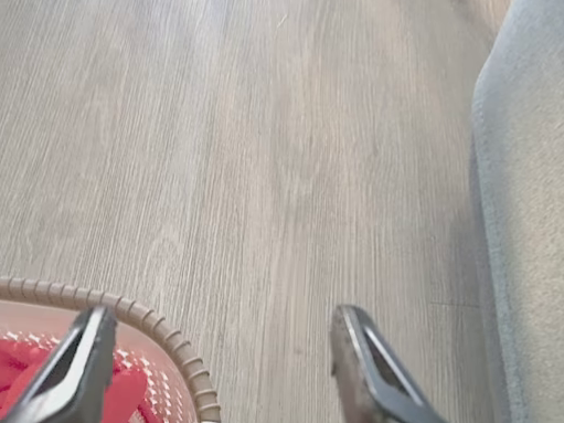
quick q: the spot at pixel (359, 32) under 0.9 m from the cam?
yes
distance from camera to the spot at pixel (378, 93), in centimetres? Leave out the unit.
53.4
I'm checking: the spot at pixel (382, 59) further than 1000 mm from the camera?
no
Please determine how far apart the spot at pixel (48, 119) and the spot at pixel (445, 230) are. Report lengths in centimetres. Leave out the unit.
36.8
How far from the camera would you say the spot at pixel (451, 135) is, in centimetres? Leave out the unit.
51.1
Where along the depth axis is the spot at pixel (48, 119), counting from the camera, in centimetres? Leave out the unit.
49.7
